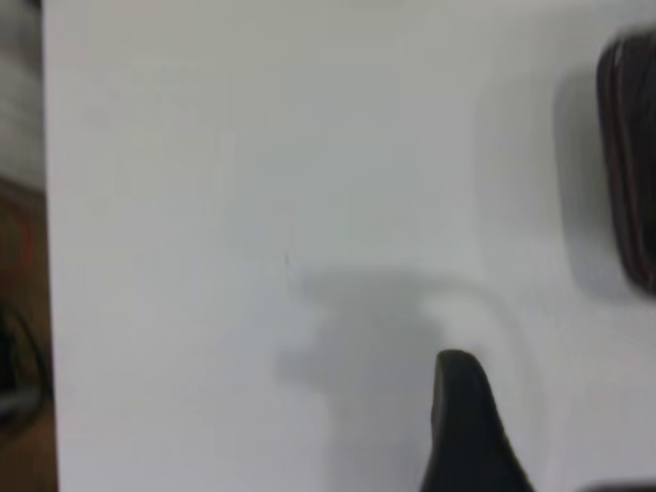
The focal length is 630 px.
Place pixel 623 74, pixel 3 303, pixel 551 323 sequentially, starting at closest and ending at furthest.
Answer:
1. pixel 623 74
2. pixel 551 323
3. pixel 3 303

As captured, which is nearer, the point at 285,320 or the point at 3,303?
the point at 285,320

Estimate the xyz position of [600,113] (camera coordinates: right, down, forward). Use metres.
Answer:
(0.180, -0.095, 0.429)

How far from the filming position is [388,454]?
1.663 ft

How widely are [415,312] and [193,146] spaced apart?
24.2 centimetres

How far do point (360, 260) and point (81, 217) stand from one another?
0.822 feet

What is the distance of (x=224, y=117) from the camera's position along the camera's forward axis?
0.55 meters

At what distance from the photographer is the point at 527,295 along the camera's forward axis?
19.99 inches

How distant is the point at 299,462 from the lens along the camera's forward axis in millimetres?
515

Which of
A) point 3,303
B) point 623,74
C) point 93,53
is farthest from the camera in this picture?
point 3,303

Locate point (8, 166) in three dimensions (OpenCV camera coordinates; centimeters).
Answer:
(-33.5, -9.0, 65.2)

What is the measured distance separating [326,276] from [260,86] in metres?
0.18

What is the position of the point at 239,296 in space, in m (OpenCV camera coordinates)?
(-0.082, 0.037, 0.535)

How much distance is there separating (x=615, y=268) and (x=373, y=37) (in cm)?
27.7

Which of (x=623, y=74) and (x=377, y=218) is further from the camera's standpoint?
(x=377, y=218)

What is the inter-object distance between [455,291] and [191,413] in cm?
24.3

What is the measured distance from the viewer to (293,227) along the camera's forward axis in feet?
1.76

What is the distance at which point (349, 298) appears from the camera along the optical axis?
525mm

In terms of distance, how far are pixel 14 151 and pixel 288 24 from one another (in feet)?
1.04

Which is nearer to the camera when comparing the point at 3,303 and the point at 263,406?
the point at 263,406

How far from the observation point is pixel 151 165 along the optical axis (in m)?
0.56

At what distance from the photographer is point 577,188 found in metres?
0.51

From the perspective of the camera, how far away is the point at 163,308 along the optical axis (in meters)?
0.54
